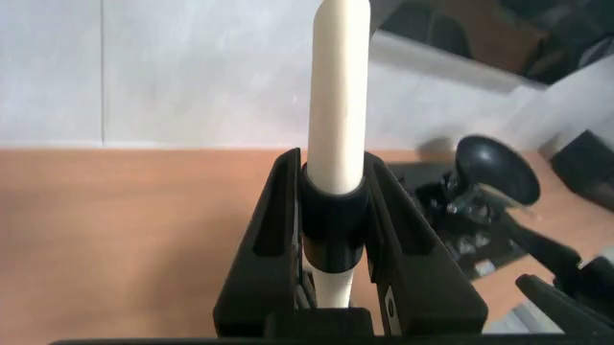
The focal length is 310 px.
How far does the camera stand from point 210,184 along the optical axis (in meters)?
0.69

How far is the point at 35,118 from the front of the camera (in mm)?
549

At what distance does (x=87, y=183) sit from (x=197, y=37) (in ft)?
1.10

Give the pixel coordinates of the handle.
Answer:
(339, 86)

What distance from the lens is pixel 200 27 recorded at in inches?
21.43

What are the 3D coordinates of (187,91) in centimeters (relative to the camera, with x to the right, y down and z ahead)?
(-24.5, -17.3, 63.5)

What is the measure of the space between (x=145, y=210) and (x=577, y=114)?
1.76 metres

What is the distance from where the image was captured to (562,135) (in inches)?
60.11

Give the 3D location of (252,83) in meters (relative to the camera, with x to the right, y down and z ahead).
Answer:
(-0.121, -0.205, 0.692)

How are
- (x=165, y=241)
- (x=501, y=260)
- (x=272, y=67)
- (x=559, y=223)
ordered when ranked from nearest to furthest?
(x=165, y=241) → (x=272, y=67) → (x=501, y=260) → (x=559, y=223)

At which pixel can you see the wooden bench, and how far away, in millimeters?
(125, 230), 535 millimeters

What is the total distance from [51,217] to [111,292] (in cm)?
16.9

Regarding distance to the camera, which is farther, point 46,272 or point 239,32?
point 239,32

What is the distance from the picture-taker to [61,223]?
497 mm

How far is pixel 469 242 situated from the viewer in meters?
0.85

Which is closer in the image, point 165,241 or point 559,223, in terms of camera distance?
point 165,241

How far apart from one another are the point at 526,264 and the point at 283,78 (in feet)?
2.72

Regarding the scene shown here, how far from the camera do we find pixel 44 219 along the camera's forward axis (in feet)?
1.61

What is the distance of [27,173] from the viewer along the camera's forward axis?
20.89 inches
